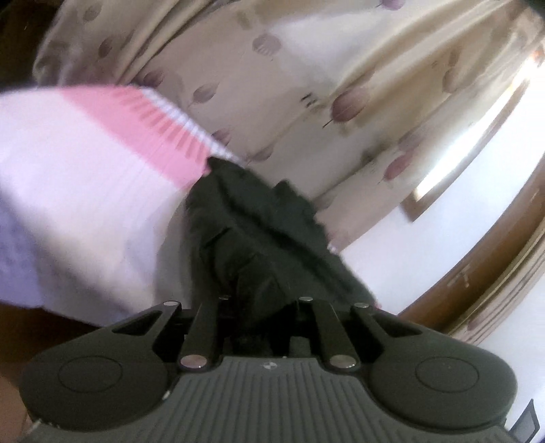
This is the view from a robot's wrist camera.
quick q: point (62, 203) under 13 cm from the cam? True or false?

False.

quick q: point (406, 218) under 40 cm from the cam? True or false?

False.

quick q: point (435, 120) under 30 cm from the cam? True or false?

False.

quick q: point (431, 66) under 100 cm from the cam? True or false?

True.

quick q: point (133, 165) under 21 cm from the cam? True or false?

False.

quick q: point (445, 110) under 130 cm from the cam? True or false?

True.

